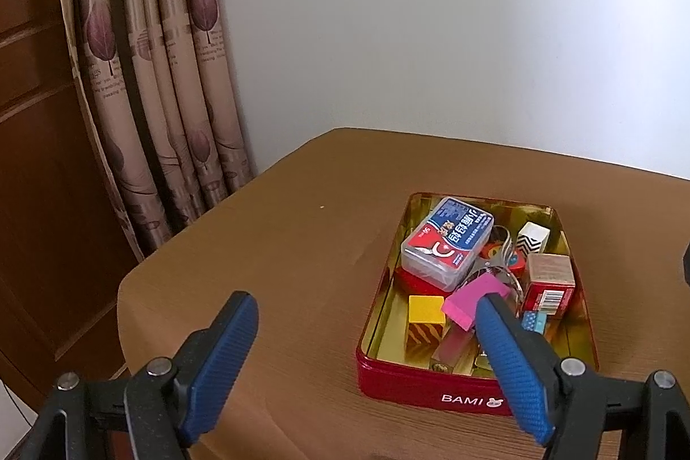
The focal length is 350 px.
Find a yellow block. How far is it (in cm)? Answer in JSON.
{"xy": [425, 308], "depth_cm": 27.6}
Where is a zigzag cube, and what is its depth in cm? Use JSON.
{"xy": [532, 237], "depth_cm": 35.5}
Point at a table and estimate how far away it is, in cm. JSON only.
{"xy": [287, 260], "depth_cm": 40.2}
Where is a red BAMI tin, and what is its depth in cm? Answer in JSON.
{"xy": [428, 397], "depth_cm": 21.8}
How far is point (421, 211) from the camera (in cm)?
40.6
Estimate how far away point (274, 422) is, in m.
0.251
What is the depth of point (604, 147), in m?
0.573
